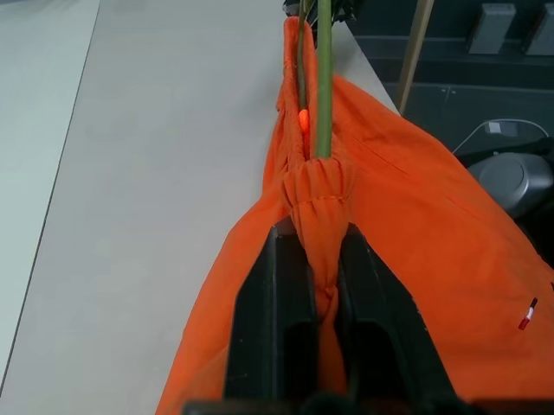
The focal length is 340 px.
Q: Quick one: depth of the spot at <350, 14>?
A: 0.308 m
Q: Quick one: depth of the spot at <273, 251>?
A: 0.070 m
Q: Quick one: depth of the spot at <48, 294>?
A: 0.277 m
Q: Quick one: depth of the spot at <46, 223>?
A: 0.316 m
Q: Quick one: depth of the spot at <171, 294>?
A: 0.267 m
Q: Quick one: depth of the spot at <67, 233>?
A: 0.308 m
